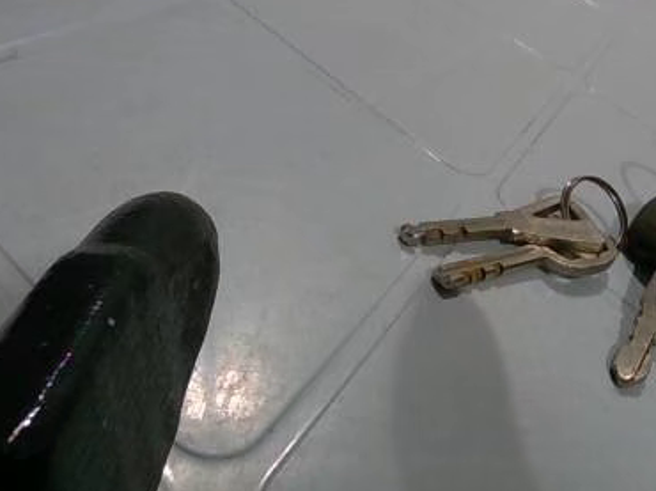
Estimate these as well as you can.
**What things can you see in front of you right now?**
I can see some metal keys, a metal ring, a dark rounded object at the right edge and a dark gripper finger on a pale surface with lines across it.

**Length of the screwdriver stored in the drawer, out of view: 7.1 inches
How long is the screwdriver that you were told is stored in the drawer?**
7.1 inches

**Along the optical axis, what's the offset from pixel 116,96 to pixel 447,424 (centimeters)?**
About -4 cm

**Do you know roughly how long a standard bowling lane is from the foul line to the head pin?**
About 60 feet

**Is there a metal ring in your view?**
Yes, there is.

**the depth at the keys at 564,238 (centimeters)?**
About 17 cm

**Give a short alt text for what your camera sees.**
Metal keys on a pale, shiny surface

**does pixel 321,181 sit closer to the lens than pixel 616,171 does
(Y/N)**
Y

